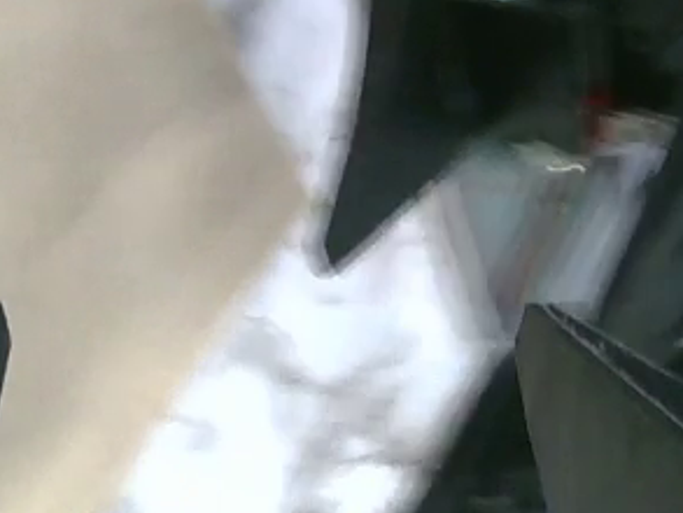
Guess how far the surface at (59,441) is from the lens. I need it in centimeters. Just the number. 28.1
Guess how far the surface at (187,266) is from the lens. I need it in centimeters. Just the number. 32.8
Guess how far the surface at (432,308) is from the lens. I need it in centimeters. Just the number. 48.9
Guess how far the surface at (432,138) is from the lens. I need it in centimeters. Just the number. 27.4
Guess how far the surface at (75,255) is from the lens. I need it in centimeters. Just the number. 28.5
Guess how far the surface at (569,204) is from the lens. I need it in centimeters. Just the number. 63.8
